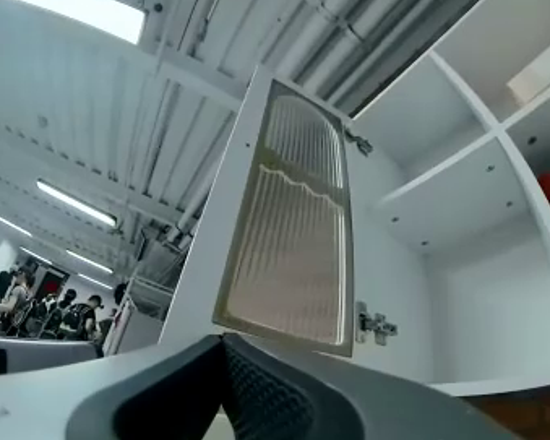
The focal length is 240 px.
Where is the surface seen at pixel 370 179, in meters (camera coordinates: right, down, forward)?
(0.223, -0.092, 0.562)

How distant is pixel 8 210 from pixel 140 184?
3.982 meters

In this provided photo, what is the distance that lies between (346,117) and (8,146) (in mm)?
3881

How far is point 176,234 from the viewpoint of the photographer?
272.0 centimetres

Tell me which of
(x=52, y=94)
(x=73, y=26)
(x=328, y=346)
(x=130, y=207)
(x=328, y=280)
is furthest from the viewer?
(x=130, y=207)

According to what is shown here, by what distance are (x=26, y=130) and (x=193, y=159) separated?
2.300 m

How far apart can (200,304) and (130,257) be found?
466.6 centimetres

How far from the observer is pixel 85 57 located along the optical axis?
1.360 metres

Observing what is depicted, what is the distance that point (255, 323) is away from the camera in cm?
27.0

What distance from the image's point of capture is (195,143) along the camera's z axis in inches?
82.10

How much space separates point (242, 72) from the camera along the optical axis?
151.8 cm

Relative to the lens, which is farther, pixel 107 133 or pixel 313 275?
pixel 107 133

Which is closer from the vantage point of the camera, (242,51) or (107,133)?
(242,51)

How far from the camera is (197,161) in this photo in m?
2.265

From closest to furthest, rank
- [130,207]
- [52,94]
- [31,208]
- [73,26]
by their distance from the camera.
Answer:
1. [73,26]
2. [52,94]
3. [130,207]
4. [31,208]

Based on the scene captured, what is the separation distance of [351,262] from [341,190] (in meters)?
0.145

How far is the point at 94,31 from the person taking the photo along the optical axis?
1066 millimetres

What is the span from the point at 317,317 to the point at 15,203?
5891 millimetres

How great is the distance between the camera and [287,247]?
0.343 meters

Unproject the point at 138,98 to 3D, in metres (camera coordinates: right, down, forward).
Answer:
(-1.097, -1.030, 1.703)

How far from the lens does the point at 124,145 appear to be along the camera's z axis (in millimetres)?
2137

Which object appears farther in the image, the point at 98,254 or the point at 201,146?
the point at 98,254

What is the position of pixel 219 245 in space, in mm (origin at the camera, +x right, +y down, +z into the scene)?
(-65, 31, 286)
